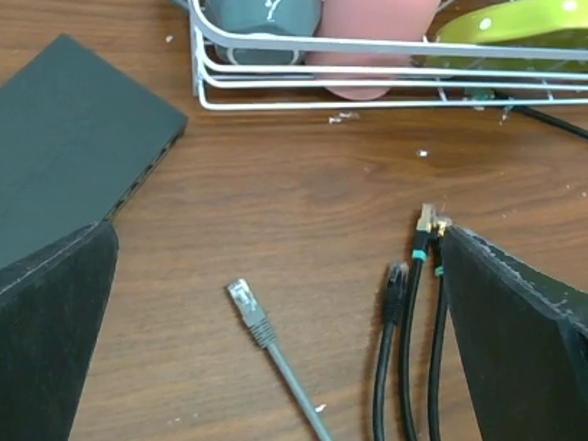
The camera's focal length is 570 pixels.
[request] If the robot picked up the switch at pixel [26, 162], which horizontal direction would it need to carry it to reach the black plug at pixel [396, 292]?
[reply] right
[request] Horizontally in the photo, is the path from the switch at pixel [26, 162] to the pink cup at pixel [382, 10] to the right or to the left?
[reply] right
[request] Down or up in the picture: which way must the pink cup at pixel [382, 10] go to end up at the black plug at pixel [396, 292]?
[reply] down
